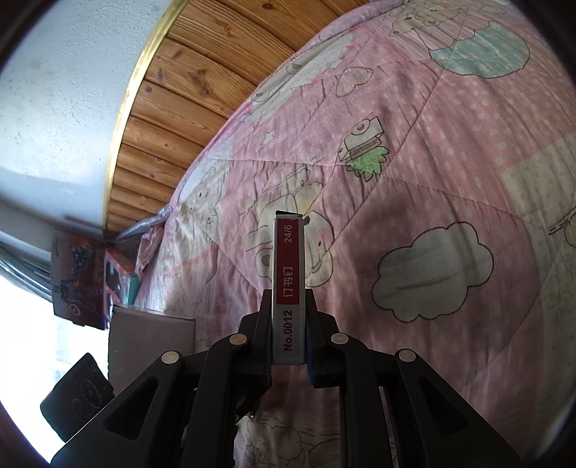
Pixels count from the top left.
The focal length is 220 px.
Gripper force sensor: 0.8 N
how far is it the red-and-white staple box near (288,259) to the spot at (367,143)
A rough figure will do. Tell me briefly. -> They're about 4 in apart.
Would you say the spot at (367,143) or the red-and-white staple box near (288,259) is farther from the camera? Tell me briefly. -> The spot at (367,143), I'd say.
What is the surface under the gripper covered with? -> A pinkish cloth with cartoon drawings
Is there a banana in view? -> No, there isn't.
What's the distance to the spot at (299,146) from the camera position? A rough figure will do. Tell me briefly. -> Estimated at 8 in.
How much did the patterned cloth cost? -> I can't tell its price from a photo.
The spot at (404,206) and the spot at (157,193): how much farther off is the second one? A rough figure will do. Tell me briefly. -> 18 in behind.
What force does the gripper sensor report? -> 0.8 N
